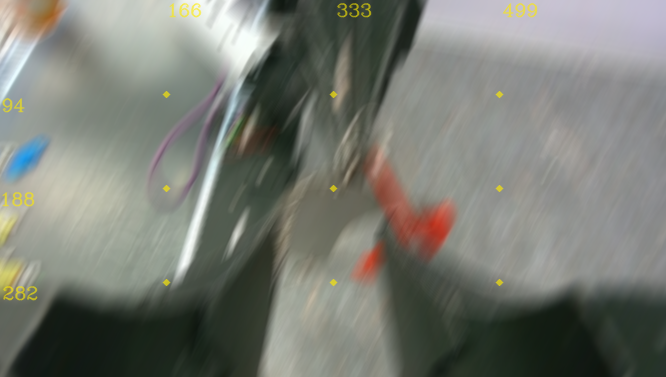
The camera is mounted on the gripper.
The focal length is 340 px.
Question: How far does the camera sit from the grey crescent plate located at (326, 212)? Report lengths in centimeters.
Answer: It's 16.0 centimetres away.

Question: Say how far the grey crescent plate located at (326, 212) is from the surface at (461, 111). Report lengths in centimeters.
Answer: Just about 46.5 centimetres.

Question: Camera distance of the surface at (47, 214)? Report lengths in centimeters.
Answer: Looks like 45.4 centimetres.

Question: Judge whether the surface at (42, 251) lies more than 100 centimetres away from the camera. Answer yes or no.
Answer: No

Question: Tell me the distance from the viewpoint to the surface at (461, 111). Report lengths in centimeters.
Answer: The surface at (461, 111) sits about 55.0 centimetres away.

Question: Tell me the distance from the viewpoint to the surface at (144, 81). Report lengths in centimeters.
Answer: Around 53.6 centimetres.

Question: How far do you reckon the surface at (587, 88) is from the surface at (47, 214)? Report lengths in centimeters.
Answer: Close to 86.1 centimetres.

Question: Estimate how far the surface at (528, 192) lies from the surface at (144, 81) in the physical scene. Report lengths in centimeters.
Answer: I get 61.8 centimetres.

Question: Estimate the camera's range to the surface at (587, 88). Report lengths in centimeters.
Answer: Close to 58.0 centimetres.

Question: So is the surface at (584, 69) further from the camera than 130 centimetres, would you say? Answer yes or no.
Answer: No

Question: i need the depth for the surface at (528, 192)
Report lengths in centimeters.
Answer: Maybe 50.6 centimetres.

